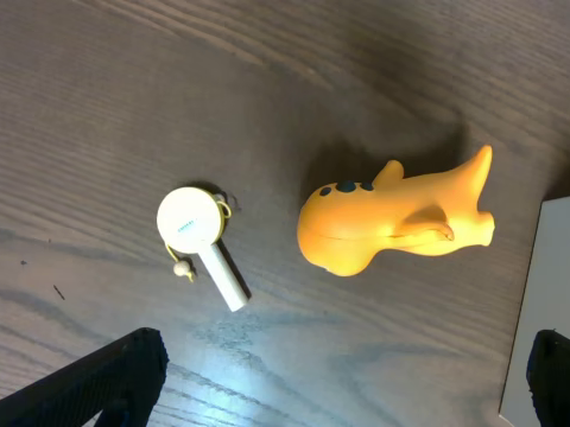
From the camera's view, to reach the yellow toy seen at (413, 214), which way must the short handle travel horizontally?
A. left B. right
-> B. right
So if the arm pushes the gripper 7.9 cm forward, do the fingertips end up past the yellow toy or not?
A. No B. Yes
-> A. No
